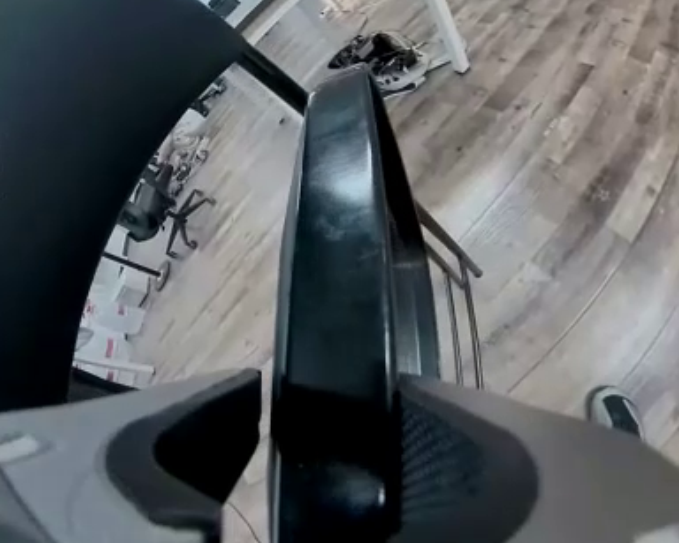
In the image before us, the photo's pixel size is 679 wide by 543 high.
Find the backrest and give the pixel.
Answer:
(16, 177)

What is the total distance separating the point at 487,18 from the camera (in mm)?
953

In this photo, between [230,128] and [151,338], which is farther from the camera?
[230,128]

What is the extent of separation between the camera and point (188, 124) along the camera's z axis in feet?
8.17

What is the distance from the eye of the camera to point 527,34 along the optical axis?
0.80 m

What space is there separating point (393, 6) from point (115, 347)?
3.85 m

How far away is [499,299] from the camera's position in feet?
2.28

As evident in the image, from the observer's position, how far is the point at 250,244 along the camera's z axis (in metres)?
1.48

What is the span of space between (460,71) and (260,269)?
4.512ft

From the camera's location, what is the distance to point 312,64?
6.104 ft

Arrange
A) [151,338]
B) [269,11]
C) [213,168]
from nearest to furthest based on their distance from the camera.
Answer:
[269,11]
[151,338]
[213,168]

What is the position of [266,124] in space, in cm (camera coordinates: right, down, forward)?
(-60.3, -121.2, 194.1)

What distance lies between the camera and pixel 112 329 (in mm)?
1954

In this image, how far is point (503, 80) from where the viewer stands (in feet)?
2.76

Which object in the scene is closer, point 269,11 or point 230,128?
point 269,11

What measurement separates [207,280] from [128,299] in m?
1.27

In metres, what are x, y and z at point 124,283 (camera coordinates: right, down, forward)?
(-1.993, 0.166, 2.053)

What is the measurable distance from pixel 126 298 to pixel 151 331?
0.50 m
